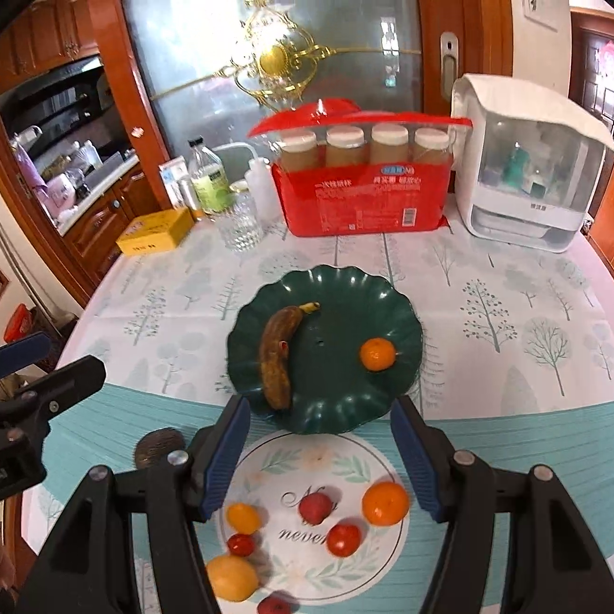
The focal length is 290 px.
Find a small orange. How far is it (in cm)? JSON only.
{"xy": [377, 353], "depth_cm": 31.4}
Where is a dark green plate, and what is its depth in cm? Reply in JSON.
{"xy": [343, 293], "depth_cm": 40.4}
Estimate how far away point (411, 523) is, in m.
0.231
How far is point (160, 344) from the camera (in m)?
0.406
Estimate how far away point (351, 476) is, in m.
0.271
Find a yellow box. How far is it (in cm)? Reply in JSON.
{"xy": [156, 232], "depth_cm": 53.2}
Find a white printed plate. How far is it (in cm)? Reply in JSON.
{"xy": [319, 454], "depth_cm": 29.0}
